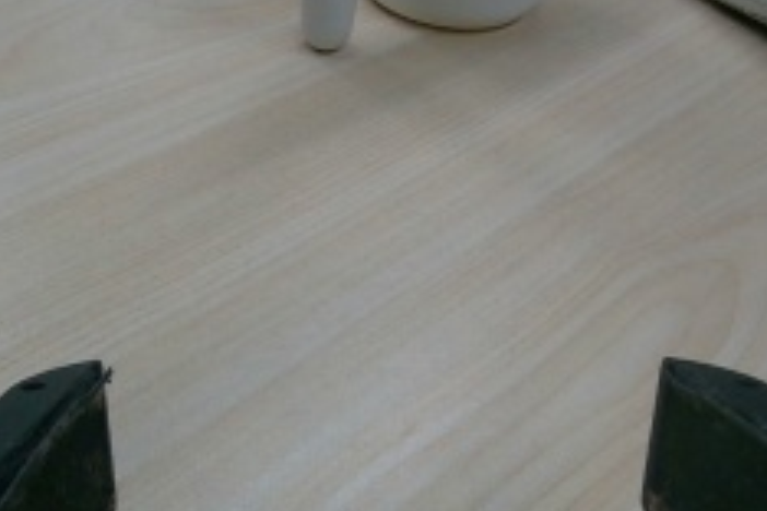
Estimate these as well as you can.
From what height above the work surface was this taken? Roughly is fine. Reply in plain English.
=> The camera is 13 centimetres above the work surface.
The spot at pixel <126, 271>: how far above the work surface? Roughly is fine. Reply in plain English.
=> Measured up from the work surface, the spot at pixel <126, 271> is at 0 centimetres.
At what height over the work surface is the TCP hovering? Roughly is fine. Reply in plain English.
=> The fingertips are 4 centimetres off the work surface.
